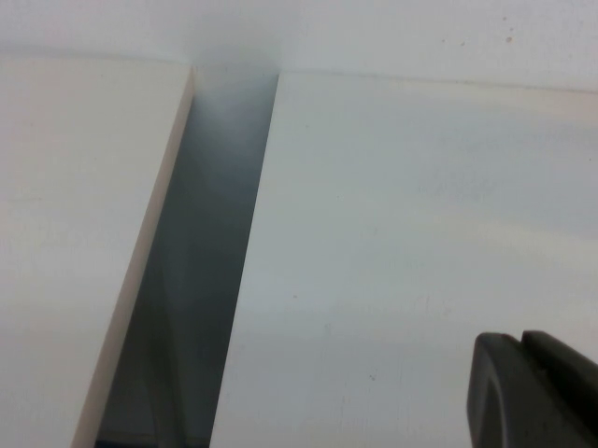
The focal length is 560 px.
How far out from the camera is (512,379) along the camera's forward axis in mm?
90

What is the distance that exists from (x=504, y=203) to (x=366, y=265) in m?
0.137

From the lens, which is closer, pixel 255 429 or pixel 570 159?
pixel 255 429

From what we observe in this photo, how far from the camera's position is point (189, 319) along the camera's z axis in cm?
87.7

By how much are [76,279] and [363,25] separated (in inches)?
15.63

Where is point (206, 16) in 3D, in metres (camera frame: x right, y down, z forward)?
(-0.095, -0.230, 0.605)

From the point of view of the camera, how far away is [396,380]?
0.990ft

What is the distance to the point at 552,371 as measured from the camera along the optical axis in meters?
0.094

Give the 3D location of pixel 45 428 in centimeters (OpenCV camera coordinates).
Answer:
(-12.3, 9.7, 27.9)

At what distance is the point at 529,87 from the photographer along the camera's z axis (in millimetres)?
607

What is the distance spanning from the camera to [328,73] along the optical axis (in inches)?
24.49

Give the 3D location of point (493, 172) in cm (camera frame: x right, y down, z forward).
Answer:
(16.5, -4.9, 47.1)

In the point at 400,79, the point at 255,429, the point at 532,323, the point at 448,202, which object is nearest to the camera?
the point at 255,429

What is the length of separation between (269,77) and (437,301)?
38.0cm

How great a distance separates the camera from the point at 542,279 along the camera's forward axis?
1.210 ft

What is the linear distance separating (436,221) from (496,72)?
10.71 inches

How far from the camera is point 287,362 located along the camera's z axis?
0.308 metres

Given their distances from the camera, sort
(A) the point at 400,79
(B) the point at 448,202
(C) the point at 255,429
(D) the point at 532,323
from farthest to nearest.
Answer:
(A) the point at 400,79
(B) the point at 448,202
(D) the point at 532,323
(C) the point at 255,429

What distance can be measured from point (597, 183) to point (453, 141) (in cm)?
12.1

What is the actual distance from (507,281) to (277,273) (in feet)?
0.488

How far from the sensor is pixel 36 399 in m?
0.291

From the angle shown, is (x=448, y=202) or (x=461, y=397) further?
(x=448, y=202)

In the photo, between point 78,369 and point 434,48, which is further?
point 434,48
